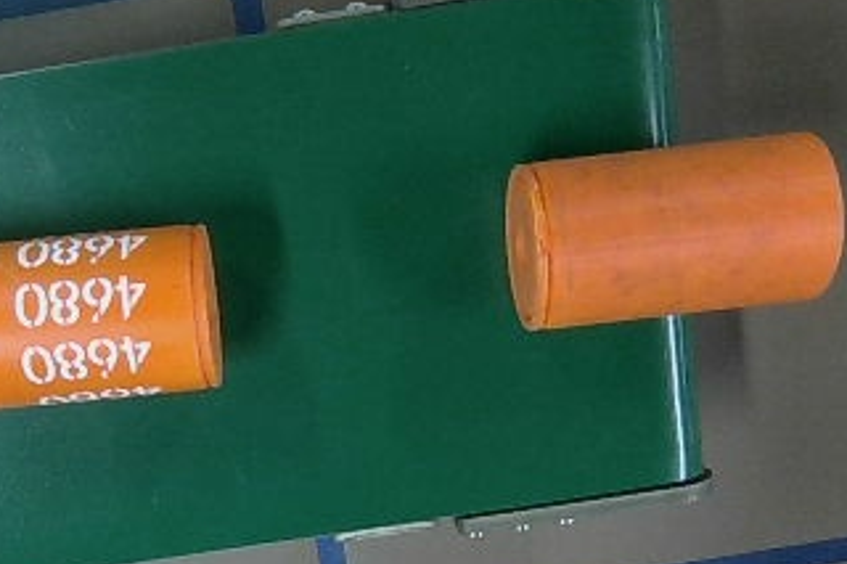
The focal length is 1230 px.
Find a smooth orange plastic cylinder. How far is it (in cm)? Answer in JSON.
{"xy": [715, 223], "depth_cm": 32.6}
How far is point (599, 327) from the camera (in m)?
0.366
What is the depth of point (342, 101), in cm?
35.0
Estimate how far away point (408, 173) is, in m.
0.355
